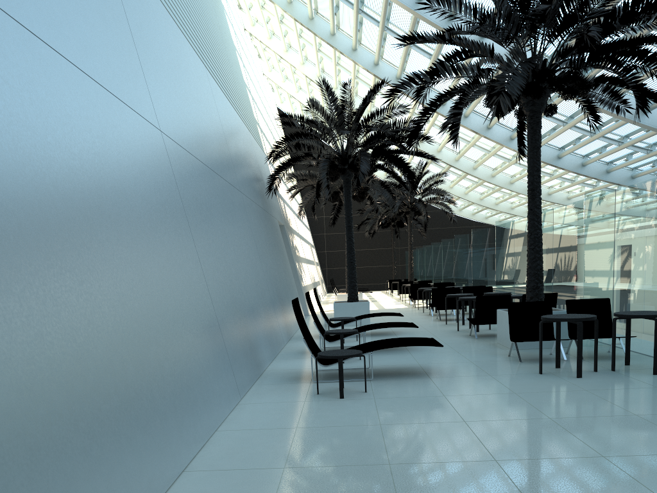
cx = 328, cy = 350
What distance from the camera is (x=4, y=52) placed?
3358mm

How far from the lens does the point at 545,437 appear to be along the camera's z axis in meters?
4.84

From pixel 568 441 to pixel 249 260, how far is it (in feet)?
23.0

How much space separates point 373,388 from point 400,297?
66.6 feet

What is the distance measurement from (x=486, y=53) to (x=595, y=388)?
20.5 ft

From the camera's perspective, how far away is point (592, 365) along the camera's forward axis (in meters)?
8.02

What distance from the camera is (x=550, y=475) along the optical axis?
397 centimetres

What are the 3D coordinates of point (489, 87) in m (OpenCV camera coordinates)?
(2.78, -4.55, 9.69)

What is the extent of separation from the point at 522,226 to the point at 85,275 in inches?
506

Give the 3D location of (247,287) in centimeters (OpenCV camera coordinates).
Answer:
(-135, -105, 935)

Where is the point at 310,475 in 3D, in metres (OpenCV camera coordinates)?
(-0.14, 0.94, 4.19)

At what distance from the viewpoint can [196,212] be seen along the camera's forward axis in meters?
7.16

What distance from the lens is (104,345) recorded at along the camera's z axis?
3651 mm

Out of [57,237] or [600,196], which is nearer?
[57,237]

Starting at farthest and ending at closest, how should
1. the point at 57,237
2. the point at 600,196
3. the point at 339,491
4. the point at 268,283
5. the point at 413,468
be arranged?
the point at 268,283 > the point at 600,196 > the point at 413,468 > the point at 339,491 > the point at 57,237

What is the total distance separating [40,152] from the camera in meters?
3.48

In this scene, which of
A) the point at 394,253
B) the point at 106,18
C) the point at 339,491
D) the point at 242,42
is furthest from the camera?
the point at 394,253

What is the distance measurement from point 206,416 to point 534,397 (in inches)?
143

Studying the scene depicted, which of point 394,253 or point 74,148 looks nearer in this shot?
point 74,148

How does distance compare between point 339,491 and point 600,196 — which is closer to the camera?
point 339,491

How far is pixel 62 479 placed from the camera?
9.21 ft

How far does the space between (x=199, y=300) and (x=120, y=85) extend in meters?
2.24

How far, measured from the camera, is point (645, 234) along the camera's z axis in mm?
8531
